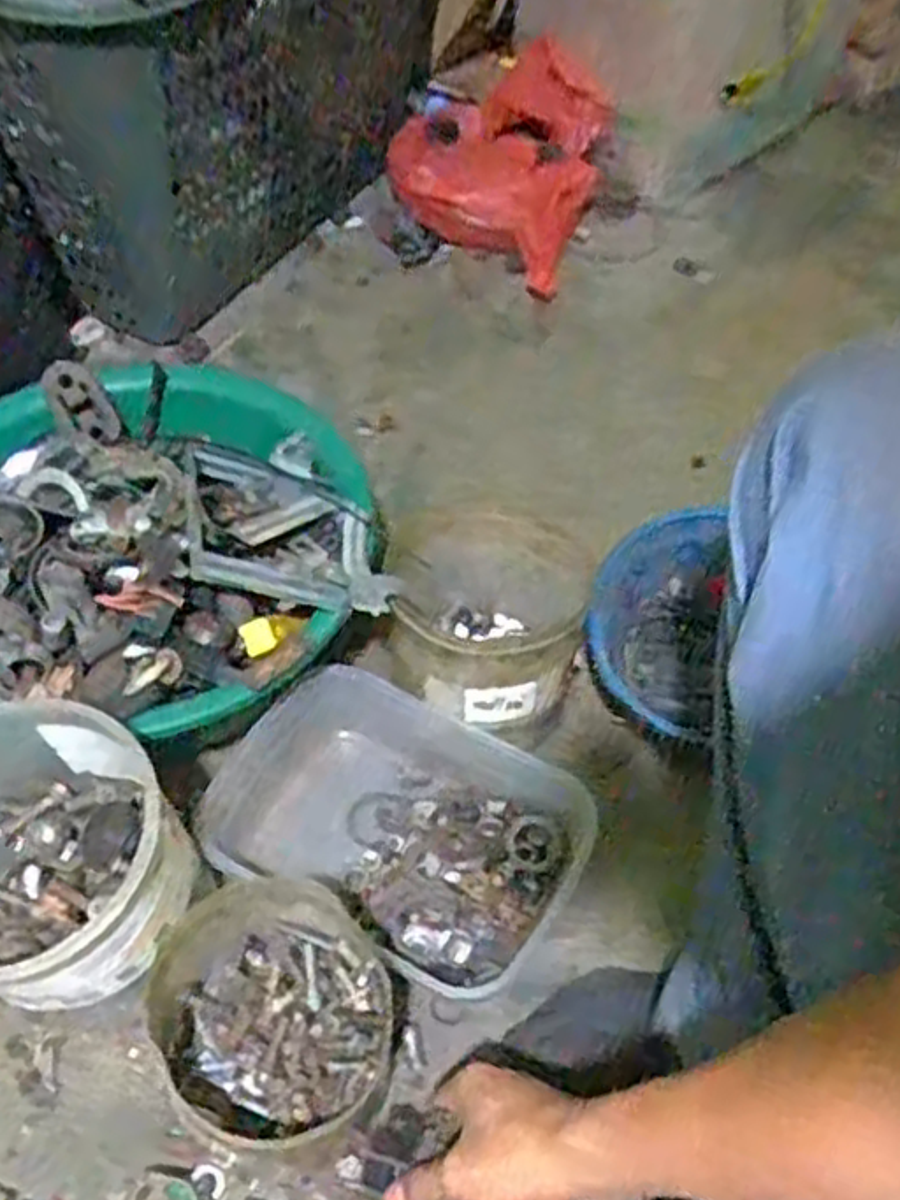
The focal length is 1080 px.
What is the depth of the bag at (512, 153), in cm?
116.3
